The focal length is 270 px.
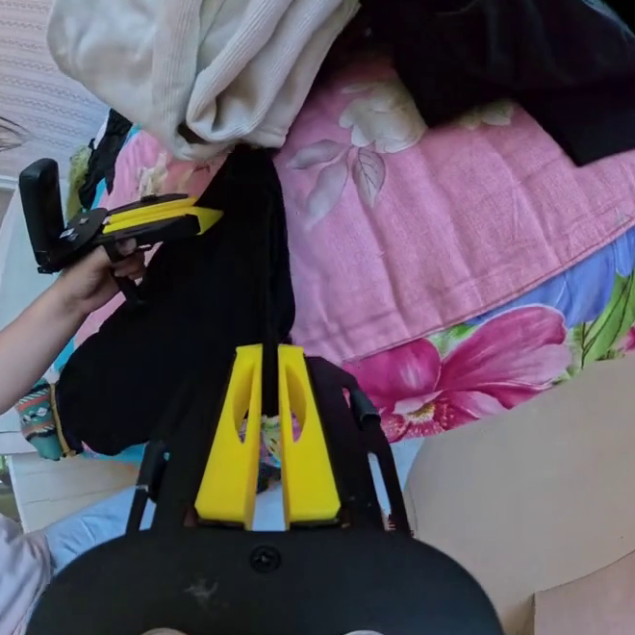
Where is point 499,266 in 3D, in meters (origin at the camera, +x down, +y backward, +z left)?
(-0.042, -0.189, -0.144)

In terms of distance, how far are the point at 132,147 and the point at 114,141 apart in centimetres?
37.9

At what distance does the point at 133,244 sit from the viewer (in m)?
0.216

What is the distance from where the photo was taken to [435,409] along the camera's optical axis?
278mm

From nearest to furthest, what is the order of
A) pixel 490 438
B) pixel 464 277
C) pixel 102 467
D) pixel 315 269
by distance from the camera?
pixel 464 277 < pixel 315 269 < pixel 490 438 < pixel 102 467

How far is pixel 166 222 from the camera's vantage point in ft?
0.742

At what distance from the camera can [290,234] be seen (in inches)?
11.01

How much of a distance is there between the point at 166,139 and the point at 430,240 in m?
0.251

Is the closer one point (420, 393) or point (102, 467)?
point (420, 393)

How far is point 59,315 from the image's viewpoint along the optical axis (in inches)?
8.49

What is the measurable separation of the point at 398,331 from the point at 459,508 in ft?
2.841

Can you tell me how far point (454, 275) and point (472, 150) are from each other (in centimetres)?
11.2

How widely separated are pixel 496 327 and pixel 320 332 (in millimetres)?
160

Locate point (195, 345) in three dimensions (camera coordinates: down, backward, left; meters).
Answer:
(0.038, -0.347, 0.168)

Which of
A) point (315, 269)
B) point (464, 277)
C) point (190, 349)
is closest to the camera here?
point (464, 277)

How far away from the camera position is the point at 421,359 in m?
0.236

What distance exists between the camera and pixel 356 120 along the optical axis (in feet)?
0.826

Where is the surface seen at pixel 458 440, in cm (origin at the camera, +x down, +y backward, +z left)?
(37.4, -76.2, -46.8)

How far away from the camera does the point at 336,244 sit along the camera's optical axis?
25.6 centimetres

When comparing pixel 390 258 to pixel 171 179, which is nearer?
pixel 390 258

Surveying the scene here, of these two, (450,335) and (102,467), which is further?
(102,467)

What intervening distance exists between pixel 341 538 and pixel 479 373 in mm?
232

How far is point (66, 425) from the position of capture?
0.801 m
